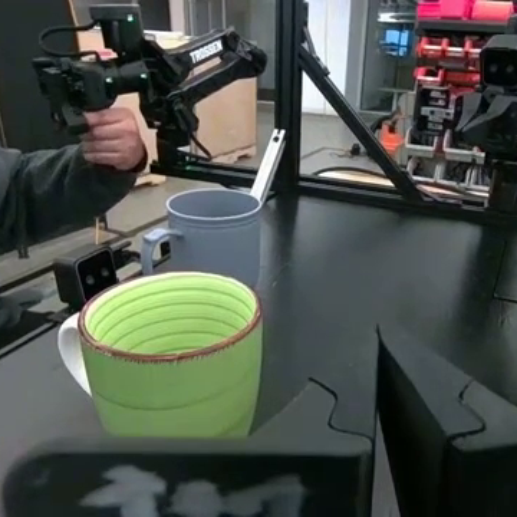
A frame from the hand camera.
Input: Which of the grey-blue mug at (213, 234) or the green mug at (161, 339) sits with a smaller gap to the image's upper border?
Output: the grey-blue mug
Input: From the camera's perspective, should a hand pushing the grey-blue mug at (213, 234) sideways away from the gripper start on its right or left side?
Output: right
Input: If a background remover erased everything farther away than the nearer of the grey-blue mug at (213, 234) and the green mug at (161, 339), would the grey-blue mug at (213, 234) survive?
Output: no
